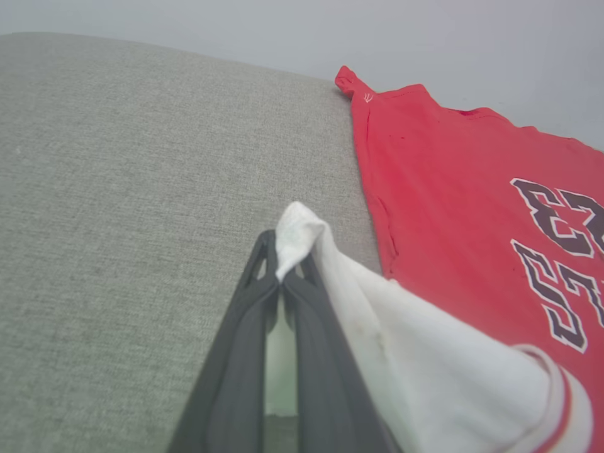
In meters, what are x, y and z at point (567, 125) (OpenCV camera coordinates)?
(0.521, -0.198, 0.593)

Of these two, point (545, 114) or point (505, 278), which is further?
point (545, 114)

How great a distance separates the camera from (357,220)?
19.4 cm

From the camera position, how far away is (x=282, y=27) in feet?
1.574

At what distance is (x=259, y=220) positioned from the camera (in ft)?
0.579

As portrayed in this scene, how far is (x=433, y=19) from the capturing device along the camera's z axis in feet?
1.539

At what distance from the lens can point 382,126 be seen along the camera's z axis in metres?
0.282

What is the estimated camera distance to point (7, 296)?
123mm

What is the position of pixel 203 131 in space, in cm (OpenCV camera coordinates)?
(-7.4, -7.1, 22.3)

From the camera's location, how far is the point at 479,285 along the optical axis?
178 mm

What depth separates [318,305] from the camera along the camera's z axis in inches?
2.83

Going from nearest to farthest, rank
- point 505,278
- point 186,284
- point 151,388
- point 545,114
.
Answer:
1. point 151,388
2. point 186,284
3. point 505,278
4. point 545,114

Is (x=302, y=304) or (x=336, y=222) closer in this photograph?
(x=302, y=304)

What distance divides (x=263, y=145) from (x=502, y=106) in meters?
0.554

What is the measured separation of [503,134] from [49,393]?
43.4 cm

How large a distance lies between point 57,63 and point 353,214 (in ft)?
0.987

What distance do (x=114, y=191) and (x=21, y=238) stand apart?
49mm
